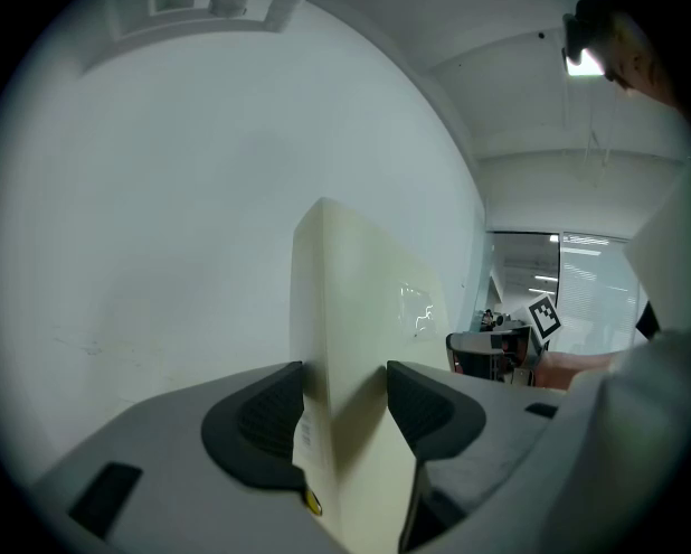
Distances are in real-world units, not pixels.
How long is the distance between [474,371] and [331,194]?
0.543 m

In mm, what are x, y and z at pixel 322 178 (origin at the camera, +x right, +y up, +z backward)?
(-67, 289, -453)

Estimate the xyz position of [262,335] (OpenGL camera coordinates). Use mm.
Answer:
(-220, -153, -405)

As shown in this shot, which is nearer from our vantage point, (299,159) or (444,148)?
(299,159)

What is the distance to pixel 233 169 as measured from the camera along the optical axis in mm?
314

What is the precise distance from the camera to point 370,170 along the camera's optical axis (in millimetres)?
554

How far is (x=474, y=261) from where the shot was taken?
1458 mm

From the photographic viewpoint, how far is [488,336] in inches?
7.23

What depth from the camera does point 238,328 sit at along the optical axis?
0.368 m

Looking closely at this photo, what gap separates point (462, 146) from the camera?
1.594m

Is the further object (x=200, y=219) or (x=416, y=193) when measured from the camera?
(x=416, y=193)

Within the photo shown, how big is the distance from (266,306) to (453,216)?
4.129 ft

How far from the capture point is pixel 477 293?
1.313 metres

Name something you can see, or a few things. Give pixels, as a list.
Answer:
- folder (358, 330)

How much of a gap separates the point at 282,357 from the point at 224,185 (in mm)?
470

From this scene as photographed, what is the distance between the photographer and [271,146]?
0.353m

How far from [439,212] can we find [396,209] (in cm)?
44.7

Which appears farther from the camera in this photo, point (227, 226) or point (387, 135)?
point (387, 135)
